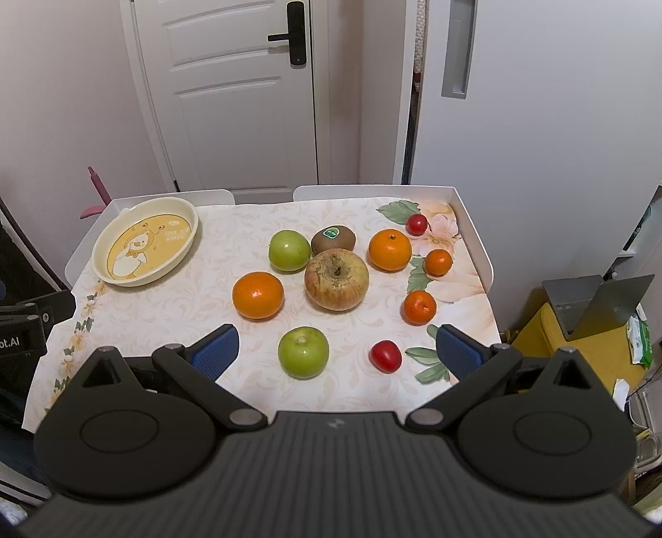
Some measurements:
The range from the camera to the table @ 174,315 is 14.3 inches.
The large blemished apple @ 336,279 and the kiwi @ 333,239 differ in depth, and the closer of them is the large blemished apple.
Of point 177,63 and point 418,16, the one with the larger depth is point 177,63.
The depth of point 365,128 is 40.2 inches.
The distance of the kiwi @ 333,239 from the table @ 174,315 is about 9.3 inches.
The distance between the lens and point 356,288 is 13.2 inches.
The distance separating the large blemished apple @ 336,279 and point 365,128 is roughly 33.1 inches.
